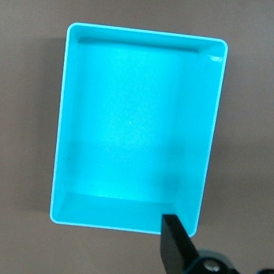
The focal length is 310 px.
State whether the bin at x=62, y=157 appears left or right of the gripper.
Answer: Left.
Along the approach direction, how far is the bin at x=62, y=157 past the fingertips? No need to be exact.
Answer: 35 centimetres.
